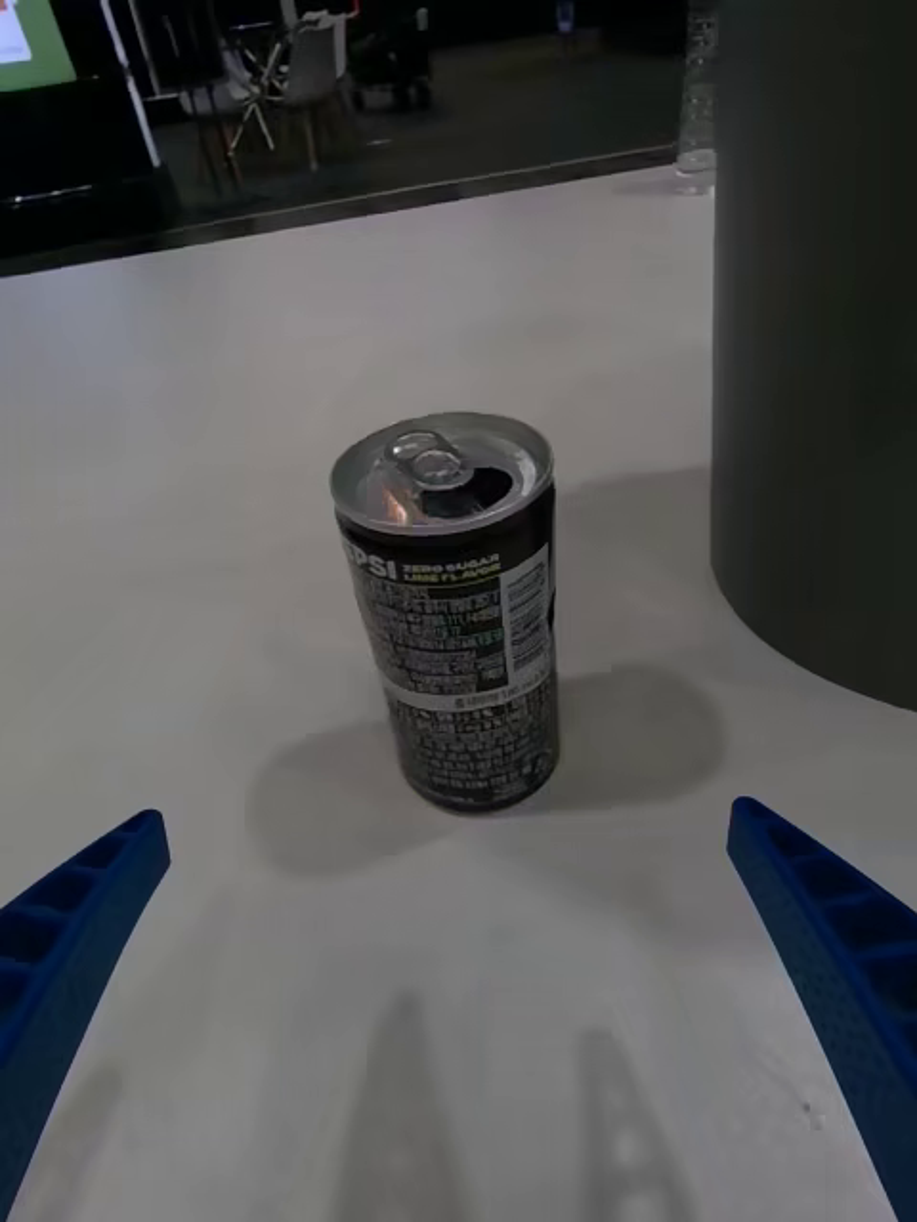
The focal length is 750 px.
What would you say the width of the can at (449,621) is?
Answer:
4.8 centimeters
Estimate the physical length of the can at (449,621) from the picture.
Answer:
11.4 centimeters
